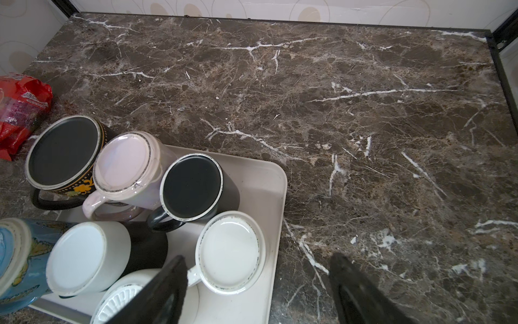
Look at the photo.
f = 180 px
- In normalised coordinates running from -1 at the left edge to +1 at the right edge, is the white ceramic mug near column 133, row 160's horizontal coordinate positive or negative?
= negative
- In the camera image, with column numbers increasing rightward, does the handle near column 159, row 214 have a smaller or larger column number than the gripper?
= smaller
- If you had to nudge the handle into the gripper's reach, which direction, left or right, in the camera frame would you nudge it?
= right
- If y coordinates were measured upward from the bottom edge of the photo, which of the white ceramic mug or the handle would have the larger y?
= the white ceramic mug
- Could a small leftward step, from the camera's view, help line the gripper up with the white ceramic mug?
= yes
